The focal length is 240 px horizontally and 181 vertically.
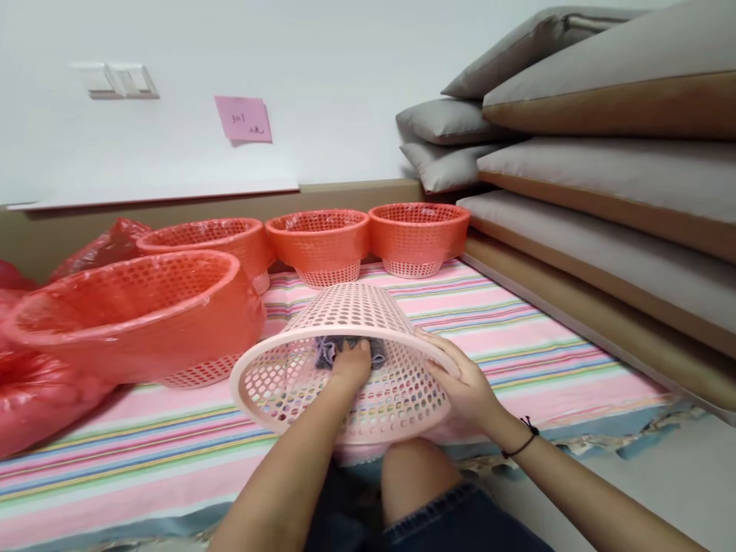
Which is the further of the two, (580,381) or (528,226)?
(528,226)

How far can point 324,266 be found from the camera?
0.704 meters

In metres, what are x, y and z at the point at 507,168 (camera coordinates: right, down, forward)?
(0.323, -0.330, 0.585)

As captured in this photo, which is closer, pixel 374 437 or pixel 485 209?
pixel 374 437

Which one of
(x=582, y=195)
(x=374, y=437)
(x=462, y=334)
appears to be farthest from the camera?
(x=462, y=334)

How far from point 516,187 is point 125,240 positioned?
40.91 inches

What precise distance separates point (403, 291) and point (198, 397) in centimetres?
57.8

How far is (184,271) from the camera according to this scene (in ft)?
1.719

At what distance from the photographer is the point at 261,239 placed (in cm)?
64.7

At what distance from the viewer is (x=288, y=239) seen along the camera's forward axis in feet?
2.024

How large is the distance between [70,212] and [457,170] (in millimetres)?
1396

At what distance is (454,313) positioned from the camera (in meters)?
0.654

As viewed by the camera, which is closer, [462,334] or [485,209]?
[462,334]

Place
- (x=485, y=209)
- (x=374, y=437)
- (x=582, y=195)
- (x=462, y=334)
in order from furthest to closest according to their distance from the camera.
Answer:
(x=485, y=209), (x=462, y=334), (x=582, y=195), (x=374, y=437)

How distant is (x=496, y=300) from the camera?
2.338 ft

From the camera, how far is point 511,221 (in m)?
0.643

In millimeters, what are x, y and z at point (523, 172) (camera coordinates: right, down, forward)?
(341, -301, 556)

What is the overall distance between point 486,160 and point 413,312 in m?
0.545

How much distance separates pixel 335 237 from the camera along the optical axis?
620 mm

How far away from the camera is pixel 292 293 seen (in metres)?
0.791

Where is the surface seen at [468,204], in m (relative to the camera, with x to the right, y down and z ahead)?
(0.308, -0.292, 0.773)

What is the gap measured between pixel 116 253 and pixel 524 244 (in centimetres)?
109.4

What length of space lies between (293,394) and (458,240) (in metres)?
0.659
